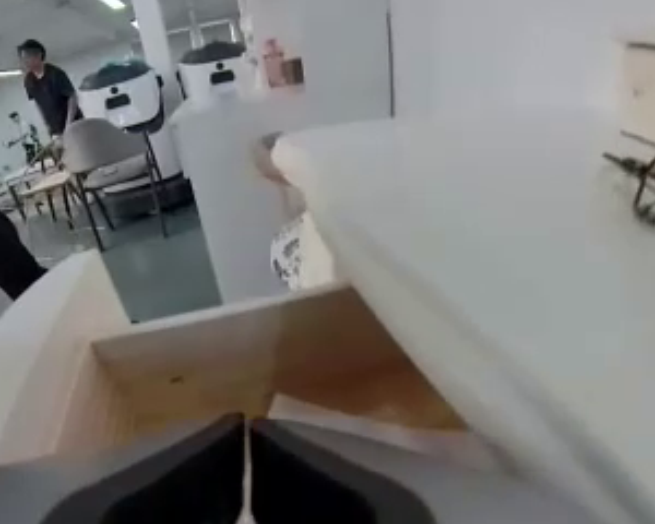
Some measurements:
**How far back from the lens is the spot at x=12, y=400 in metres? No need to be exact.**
0.09

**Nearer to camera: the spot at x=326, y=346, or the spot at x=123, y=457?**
spot at x=123, y=457

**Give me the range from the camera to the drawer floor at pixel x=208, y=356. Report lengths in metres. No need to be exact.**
0.19

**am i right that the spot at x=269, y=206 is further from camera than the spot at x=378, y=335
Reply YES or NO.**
YES

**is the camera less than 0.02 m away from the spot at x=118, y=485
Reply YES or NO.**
NO

